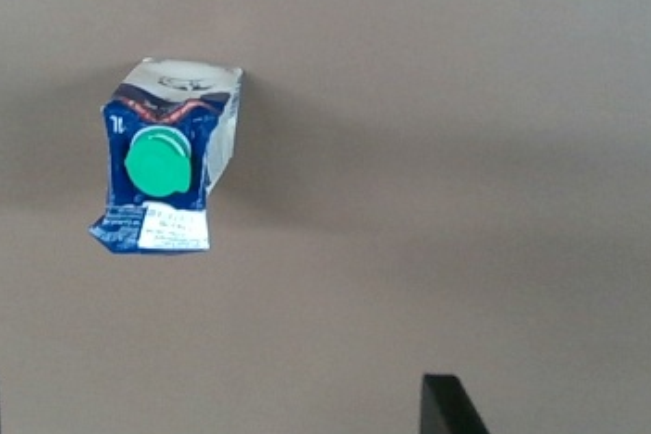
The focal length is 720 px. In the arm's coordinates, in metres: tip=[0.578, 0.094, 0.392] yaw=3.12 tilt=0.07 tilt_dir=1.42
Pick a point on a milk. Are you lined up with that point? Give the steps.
Milk: at (165, 160)
Going straight down, the gripper lands at: (249, 114)
Offset right in the picture: about -0.038 m
Offset up in the picture: about 0.007 m, ignoring height (the point only appears below the landing spot because of the viewpoint)
Picture right, in the arm's axes = (cos(yaw), sin(yaw)) = (cos(3.12), sin(3.12)) = (-1.000, 0.022)
Picture up, in the arm's axes = (-sin(yaw), cos(yaw)) = (-0.022, -1.000)
Move = offset right * picture right + offset up * picture up = -0.038 * (-1.000, 0.022) + 0.007 * (-0.022, -1.000) = (0.038, -0.008) m
Goal = tip + move = (0.578, 0.094) + (0.038, -0.008) = (0.616, 0.086) m
Length of the move = sqrt(0.038^2 + (-0.008)^2) = 0.039 m
Lined up (within 0.02 m)? 0.039 >= 0.02, so no
